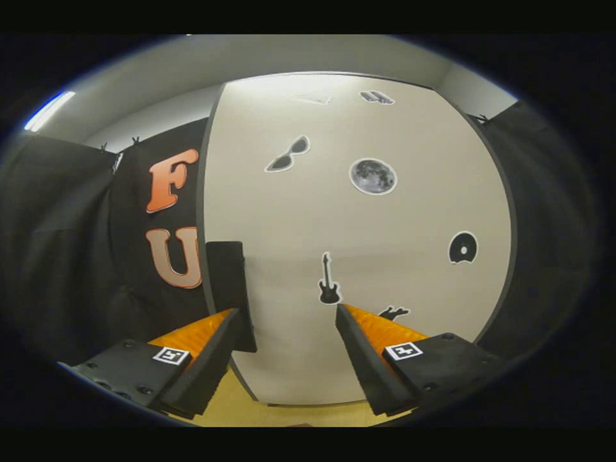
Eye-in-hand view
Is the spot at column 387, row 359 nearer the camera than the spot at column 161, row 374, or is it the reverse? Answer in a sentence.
Looking at the spot at column 387, row 359 and the spot at column 161, row 374, the camera sits closer to the spot at column 161, row 374.
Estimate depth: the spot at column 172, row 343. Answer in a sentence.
In this image, the depth of the spot at column 172, row 343 is roughly 7.9 cm.
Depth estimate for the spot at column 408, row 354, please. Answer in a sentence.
The spot at column 408, row 354 appears at a camera distance of 7.2 cm.
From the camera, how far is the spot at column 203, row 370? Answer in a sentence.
Seen from the camera, the spot at column 203, row 370 lies at a depth of 6.5 cm.
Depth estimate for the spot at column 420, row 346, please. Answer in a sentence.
The estimated depth of the spot at column 420, row 346 from the camera is 7.7 cm.
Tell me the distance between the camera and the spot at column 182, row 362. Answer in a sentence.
The z-distance from the camera to the spot at column 182, row 362 is 6.1 cm.
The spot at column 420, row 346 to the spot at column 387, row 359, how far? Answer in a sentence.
The distance of the spot at column 420, row 346 from the spot at column 387, row 359 is about 1.9 cm.
